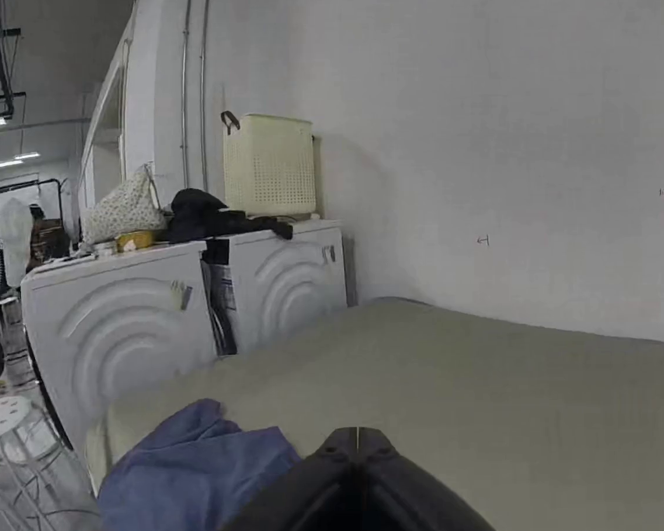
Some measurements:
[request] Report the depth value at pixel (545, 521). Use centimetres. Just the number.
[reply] 27.8
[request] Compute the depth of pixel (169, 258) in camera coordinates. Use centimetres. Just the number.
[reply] 90.8
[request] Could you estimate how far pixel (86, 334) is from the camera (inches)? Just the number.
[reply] 28.6
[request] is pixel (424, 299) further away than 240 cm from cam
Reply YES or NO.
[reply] NO
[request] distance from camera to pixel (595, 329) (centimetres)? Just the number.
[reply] 85.5
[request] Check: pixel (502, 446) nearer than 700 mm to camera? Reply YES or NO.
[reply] YES
